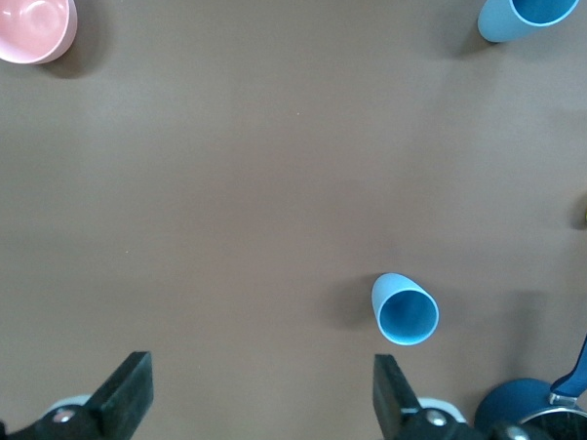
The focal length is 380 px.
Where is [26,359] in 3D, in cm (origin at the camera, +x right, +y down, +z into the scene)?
(-45.0, 23.5, 62.4)

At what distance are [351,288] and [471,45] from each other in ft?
1.27

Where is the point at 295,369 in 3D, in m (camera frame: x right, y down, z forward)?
(0.004, 0.245, 0.614)

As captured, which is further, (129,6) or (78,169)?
(78,169)

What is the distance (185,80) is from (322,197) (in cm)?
25.9

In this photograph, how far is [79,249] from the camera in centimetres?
58.8

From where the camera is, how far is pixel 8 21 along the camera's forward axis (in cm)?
51.5

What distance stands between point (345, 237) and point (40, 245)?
0.48 m

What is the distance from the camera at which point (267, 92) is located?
540 mm

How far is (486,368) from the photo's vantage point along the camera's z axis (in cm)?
60.5

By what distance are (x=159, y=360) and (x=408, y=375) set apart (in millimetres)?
410

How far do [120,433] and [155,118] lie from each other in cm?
50.4

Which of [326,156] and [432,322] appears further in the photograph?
[326,156]

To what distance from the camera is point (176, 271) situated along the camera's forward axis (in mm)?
590

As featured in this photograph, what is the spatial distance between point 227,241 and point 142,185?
0.15 metres

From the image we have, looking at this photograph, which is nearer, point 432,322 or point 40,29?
point 432,322

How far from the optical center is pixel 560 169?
1.800ft

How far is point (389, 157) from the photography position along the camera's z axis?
55.2 centimetres

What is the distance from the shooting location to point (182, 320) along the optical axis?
0.60 m

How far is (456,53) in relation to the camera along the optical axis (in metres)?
0.53

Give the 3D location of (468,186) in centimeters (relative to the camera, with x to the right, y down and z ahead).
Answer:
(25.8, -4.9, 55.6)
